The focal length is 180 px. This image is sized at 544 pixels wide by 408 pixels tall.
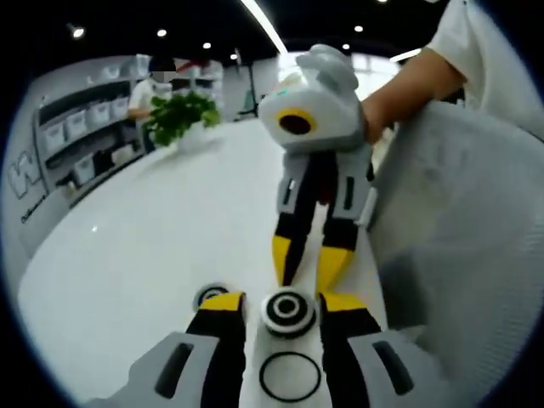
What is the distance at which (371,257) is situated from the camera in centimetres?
17.4

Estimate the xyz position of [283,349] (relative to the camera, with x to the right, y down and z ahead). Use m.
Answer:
(0.004, 0.107, 0.109)

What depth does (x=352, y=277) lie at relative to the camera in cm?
15.8

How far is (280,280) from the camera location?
0.152 m

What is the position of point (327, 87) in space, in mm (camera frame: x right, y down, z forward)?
(34, -83, 99)

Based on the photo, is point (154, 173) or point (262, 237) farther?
point (154, 173)

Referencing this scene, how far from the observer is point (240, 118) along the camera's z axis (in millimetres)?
1775

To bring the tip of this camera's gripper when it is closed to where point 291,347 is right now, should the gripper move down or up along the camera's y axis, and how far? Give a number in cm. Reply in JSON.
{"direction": "down", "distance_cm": 4.7}

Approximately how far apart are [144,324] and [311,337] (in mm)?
165

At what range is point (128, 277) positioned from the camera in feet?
0.554

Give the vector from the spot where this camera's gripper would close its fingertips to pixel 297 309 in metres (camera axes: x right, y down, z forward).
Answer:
(0.011, 0.016, 0.005)

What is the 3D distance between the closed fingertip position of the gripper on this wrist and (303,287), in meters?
0.048

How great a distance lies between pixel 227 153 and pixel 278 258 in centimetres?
52.8

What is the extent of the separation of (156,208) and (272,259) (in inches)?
11.14

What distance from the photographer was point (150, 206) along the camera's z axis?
13.05 inches

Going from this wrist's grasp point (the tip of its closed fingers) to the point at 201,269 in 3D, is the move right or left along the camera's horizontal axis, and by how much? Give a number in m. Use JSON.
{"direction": "left", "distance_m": 0.090}

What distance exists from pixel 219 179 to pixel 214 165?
0.421 ft

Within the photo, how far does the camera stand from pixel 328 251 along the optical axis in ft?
0.422

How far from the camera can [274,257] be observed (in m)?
0.159

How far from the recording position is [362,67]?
335.6 centimetres

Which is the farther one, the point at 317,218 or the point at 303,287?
the point at 317,218

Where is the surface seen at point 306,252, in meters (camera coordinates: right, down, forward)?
(0.031, 0.046, 0.194)

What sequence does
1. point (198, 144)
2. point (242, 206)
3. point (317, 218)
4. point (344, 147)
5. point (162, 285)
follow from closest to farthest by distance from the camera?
point (344, 147) < point (162, 285) < point (317, 218) < point (242, 206) < point (198, 144)

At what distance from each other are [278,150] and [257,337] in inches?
20.27

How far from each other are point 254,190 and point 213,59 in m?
4.828

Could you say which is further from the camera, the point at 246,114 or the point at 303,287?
the point at 246,114

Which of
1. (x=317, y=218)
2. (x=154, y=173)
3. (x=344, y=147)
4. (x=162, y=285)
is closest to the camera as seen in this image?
(x=344, y=147)
